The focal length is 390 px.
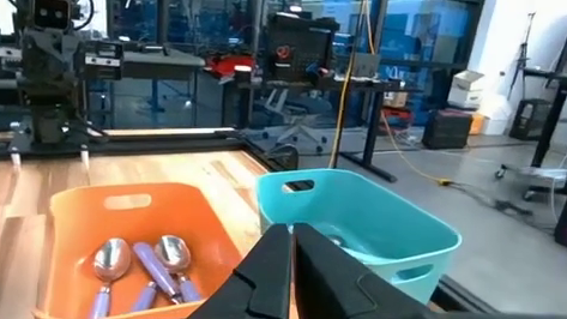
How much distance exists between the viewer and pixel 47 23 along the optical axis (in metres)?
0.502

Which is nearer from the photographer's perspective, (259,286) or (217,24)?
(259,286)

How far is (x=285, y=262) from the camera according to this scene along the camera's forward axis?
78 millimetres

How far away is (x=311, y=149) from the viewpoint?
3.848 meters

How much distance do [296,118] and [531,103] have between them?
11.006 feet

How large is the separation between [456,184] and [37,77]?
347.6 centimetres

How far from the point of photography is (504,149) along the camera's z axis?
15.832ft

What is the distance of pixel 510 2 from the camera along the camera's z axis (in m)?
4.917

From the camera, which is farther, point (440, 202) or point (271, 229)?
point (440, 202)

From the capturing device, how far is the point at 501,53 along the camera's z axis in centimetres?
507.7

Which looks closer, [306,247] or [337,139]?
[306,247]

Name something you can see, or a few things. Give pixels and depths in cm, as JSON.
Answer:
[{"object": "lavender-handled spoons", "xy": [152, 271], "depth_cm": 36.7}]

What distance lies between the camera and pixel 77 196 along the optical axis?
1.214ft

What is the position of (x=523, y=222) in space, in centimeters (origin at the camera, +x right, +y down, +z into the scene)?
(167.5, 44.5, 282.7)

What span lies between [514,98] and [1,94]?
18.958 feet

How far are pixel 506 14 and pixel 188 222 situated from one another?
18.457 ft

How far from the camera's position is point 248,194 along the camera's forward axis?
60.6 cm

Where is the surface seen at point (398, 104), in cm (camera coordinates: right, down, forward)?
(139.5, -66.1, 490.3)
